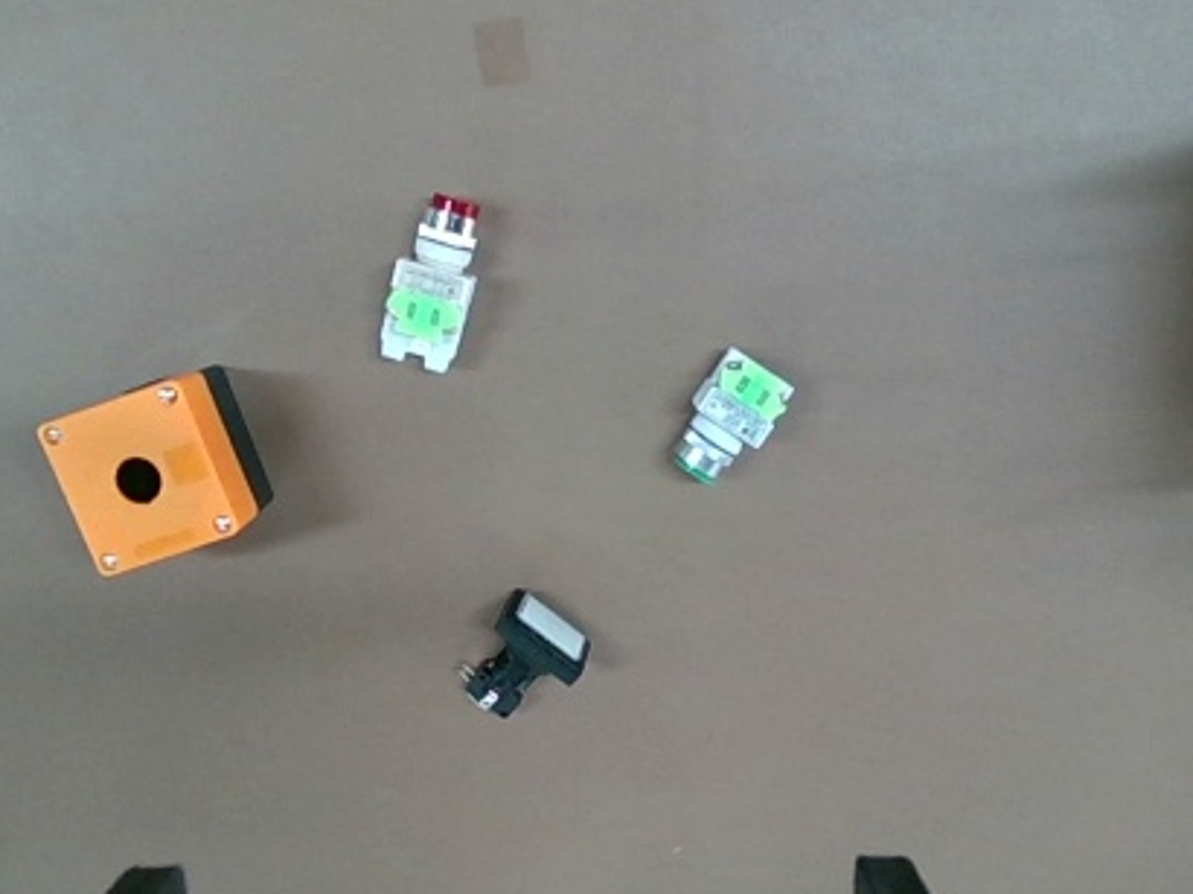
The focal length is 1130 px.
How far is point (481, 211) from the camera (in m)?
0.556
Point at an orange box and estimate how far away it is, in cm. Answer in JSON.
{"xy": [161, 470], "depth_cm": 52.0}
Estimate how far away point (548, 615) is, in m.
0.584
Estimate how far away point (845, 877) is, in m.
0.634
